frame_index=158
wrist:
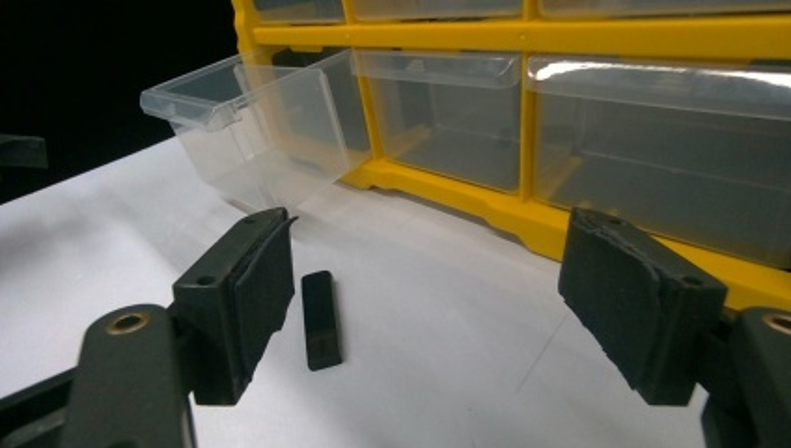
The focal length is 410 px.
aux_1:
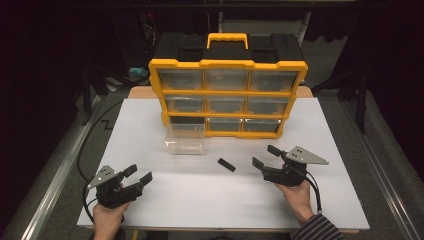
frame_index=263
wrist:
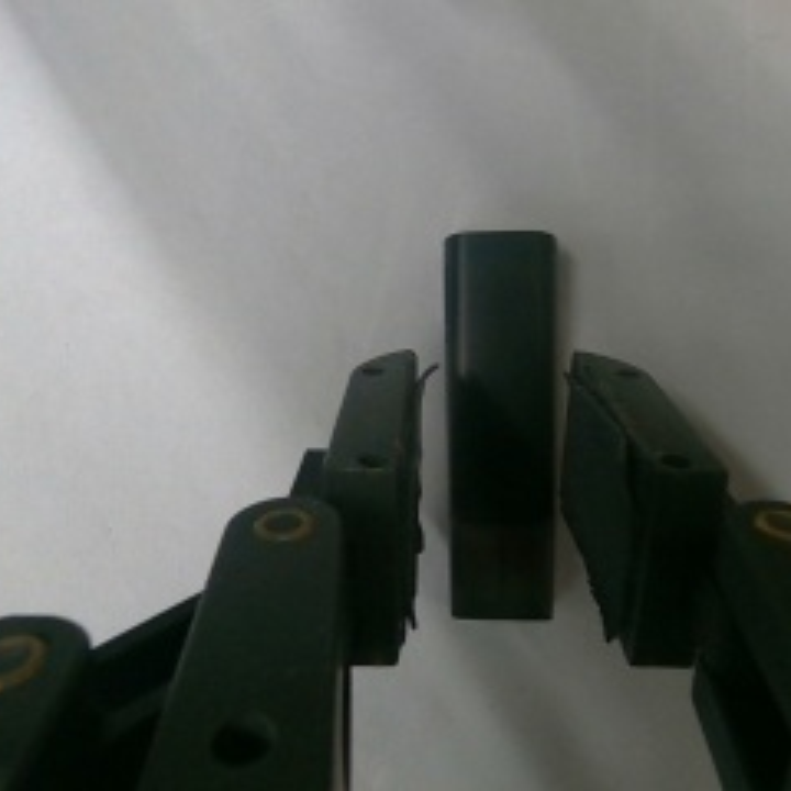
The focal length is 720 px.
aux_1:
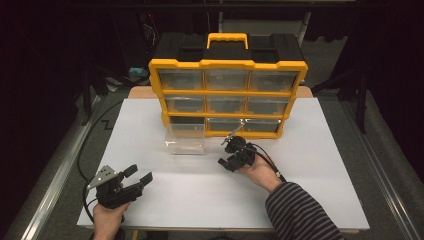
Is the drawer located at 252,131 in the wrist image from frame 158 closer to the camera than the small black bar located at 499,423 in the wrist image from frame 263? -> No.
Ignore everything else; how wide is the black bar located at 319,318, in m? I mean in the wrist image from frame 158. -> 0.017
